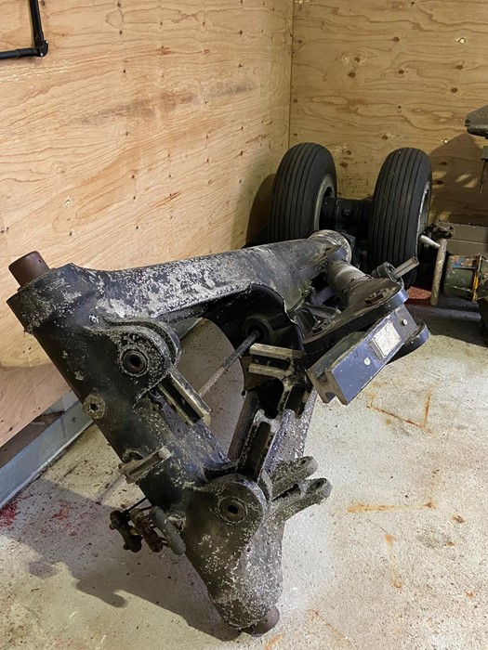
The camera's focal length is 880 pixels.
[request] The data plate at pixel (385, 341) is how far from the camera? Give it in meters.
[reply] 2.38 metres
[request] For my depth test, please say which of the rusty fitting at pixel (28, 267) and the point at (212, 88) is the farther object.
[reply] The point at (212, 88)
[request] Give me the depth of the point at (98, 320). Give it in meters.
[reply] 2.26 metres
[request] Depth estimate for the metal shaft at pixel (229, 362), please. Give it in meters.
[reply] 2.77 metres
